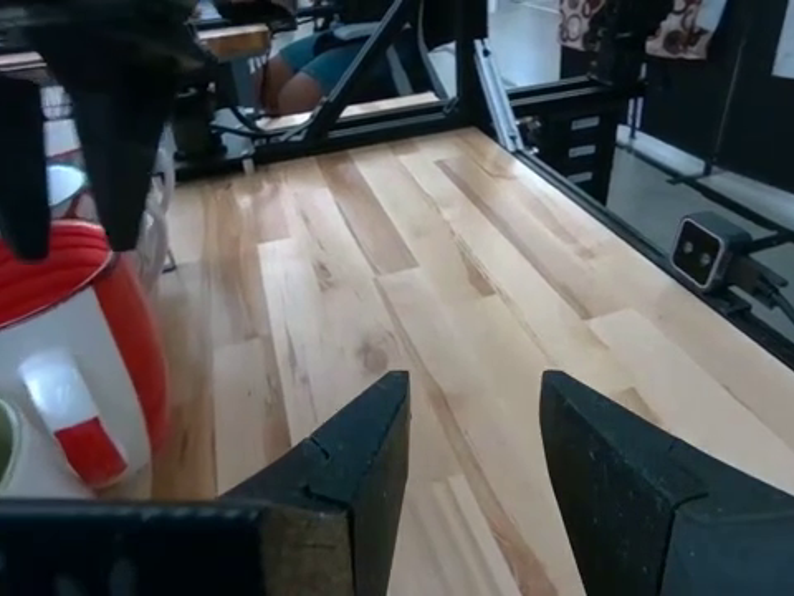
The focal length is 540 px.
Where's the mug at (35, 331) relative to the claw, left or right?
left
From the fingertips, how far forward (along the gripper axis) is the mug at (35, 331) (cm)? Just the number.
7.3
